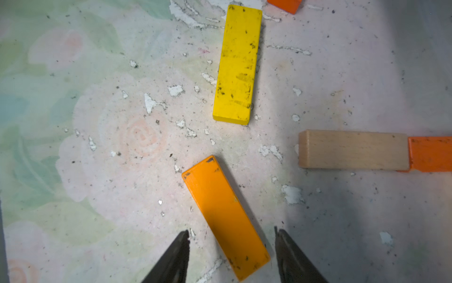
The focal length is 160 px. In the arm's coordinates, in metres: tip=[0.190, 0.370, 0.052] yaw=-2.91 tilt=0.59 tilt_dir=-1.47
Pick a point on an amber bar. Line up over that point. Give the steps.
Amber bar: pixel (219, 210)
Where the gripper would land: (226, 222)
Error right in the picture ≈ -0.005 m
Error up in the picture ≈ 0.008 m
Picture right, in the arm's axes = (cos(yaw), sin(yaw)) = (cos(-2.91), sin(-2.91)) = (-0.973, -0.230)
Picture up, in the arm's axes = (-sin(yaw), cos(yaw)) = (0.230, -0.973)
Move = error right · picture right + error up · picture up = -0.005 · (-0.973, -0.230) + 0.008 · (0.230, -0.973) = (0.007, -0.007) m
Goal = tip + move = (0.190, 0.370) + (0.007, -0.007) = (0.197, 0.363) m
Distance to move = √(0.007² + (-0.007)²) = 0.010 m
Lined up already (within 0.02 m)? 0.010 < 0.02, so yes
